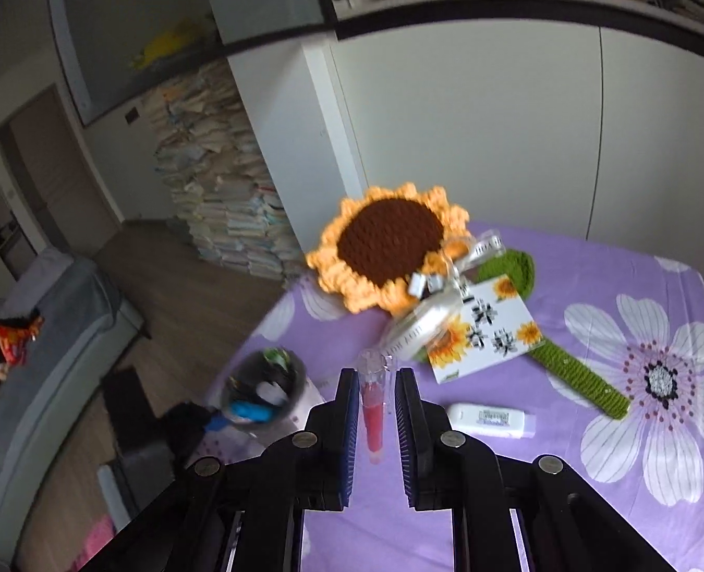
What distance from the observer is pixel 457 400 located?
0.271 meters

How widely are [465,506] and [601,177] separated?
0.642 m

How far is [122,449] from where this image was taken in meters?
0.113

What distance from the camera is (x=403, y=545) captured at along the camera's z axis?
7.40 inches

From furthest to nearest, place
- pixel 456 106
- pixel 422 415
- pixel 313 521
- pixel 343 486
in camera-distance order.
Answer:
pixel 456 106 → pixel 313 521 → pixel 422 415 → pixel 343 486

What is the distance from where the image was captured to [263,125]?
2.298ft

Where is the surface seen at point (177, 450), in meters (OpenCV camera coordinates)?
(-0.139, 0.126, 0.201)

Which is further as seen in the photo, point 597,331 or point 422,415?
point 597,331

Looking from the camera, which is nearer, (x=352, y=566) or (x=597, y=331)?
(x=352, y=566)

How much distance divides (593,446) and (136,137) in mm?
2703

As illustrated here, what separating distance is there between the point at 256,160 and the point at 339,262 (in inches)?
27.88

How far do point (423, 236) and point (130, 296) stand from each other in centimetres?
202.1

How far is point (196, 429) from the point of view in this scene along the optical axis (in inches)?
8.90

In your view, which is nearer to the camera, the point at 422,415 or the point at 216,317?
the point at 422,415

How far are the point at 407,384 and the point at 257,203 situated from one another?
110.0 centimetres

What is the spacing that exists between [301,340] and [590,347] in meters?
0.326

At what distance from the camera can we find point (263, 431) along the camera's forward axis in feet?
0.660

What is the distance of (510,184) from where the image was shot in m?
0.573

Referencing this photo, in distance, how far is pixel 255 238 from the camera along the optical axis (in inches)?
48.90

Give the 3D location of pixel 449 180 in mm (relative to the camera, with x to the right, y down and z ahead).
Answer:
(206, -229, 643)

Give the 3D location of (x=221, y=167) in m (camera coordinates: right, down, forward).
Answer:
(-0.485, -0.436, 1.059)

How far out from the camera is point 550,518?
0.045 metres

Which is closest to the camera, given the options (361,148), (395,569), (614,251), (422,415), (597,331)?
(422,415)
